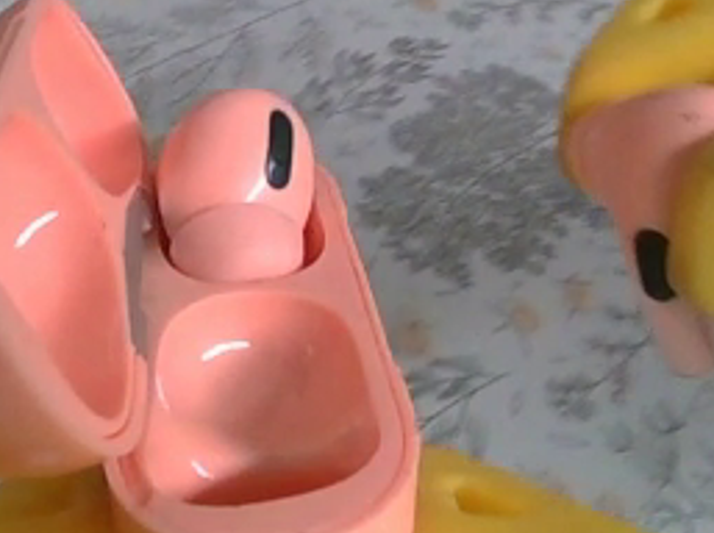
- The earbud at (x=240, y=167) doesn't move. Which way, right or left, does the coral-pink charging case at (x=29, y=334) need to travel in the image to reach it?
- right
- Camera-relative depth: does the coral-pink charging case at (x=29, y=334) move closer or farther to get to the earbud?
- farther
- Is the earbud less than 3 cm wide from edge to edge?
- yes
